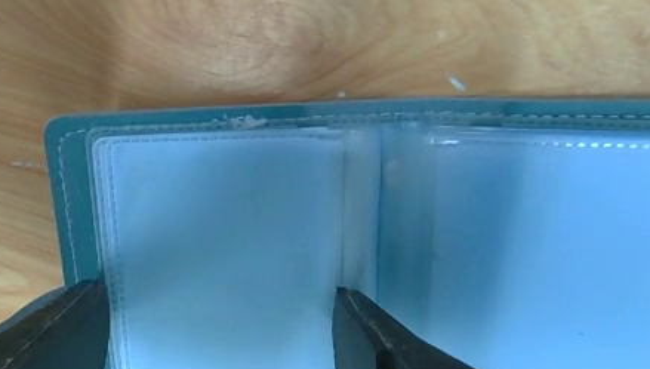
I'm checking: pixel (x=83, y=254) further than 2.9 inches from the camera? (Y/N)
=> Y.
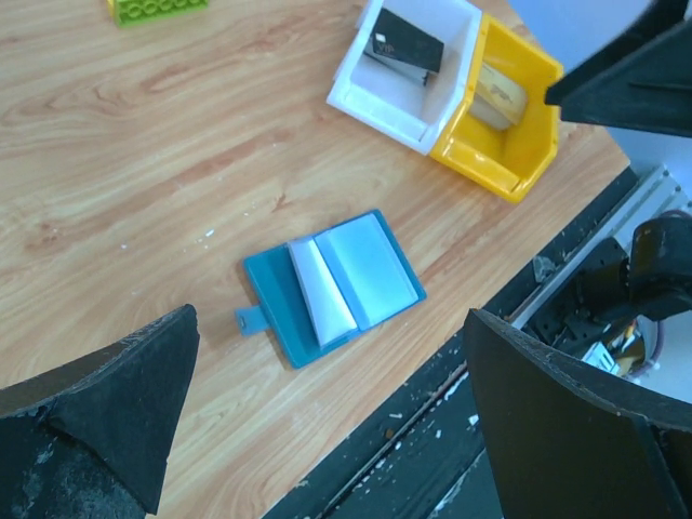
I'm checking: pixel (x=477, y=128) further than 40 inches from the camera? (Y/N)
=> N.
